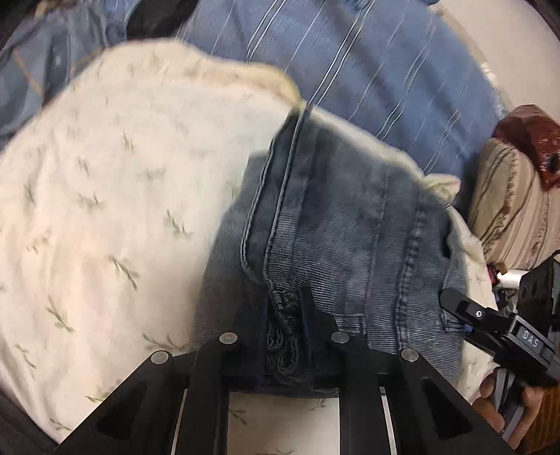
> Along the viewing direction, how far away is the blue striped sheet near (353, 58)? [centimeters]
About 35.6 centimeters from the camera.
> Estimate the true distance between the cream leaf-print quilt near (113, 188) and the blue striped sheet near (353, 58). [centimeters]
Looks like 47.4 centimeters.
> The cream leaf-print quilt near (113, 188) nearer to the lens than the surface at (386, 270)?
Yep
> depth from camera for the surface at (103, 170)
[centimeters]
Roughly 13.6 centimeters.
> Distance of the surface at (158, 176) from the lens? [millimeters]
It's roughly 157 millimeters from the lens.
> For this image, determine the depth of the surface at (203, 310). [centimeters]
12.3 centimeters.
